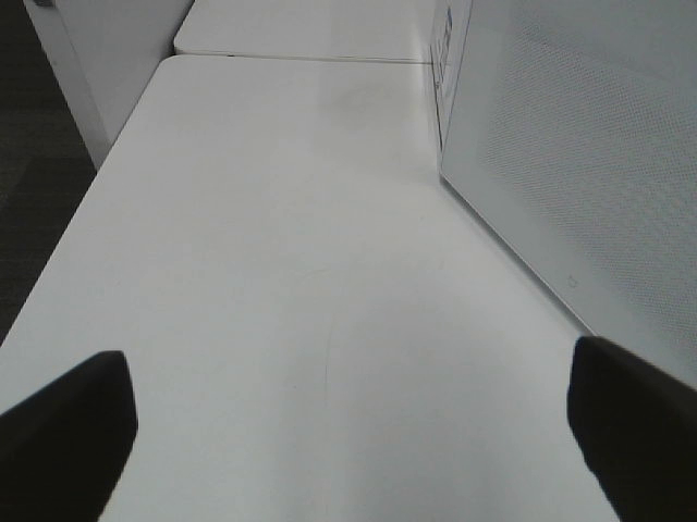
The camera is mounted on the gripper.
pixel 601,293 or pixel 181,285 in front: pixel 601,293
depth to the counter at pixel 328,273 (millimetres): 470
pixel 19,383 depth from viewpoint (millimetres): 397
pixel 206,480 camera depth (millimetres): 352
range to pixel 612,152 (millimetres): 343
estimated depth of pixel 502,463 (millimetres): 361
